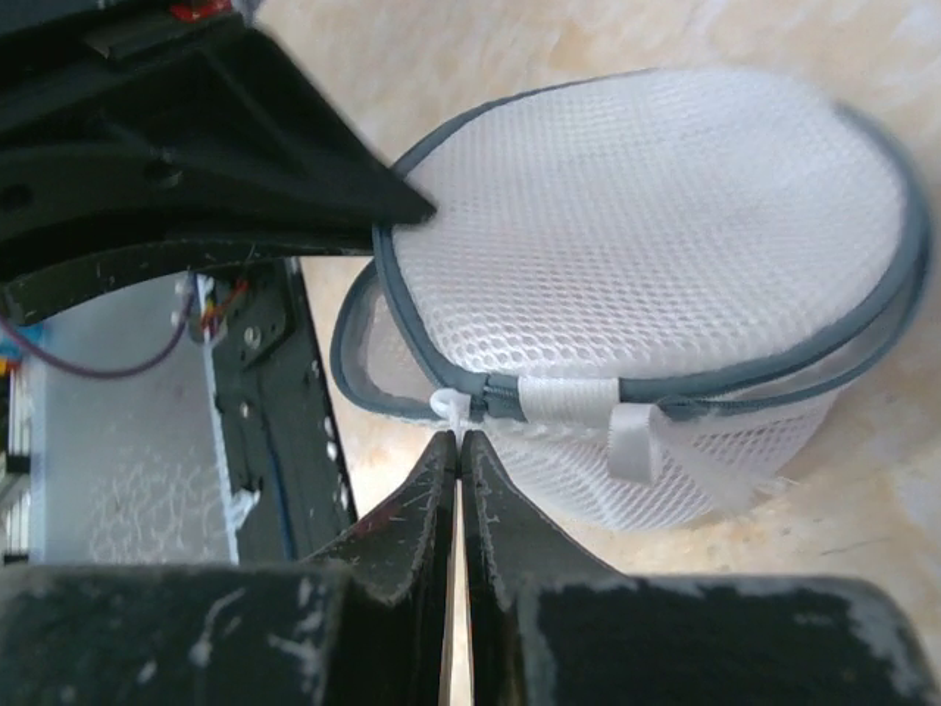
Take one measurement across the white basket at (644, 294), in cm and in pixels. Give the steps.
Real size ≈ 15.2 cm
Edges: (410, 150), (843, 386)
Apparent size = √((843 − 410)² + (386 − 150)²) = 493 px
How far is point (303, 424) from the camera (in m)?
0.43
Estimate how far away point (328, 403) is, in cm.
42.5
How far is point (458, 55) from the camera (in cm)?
40.4
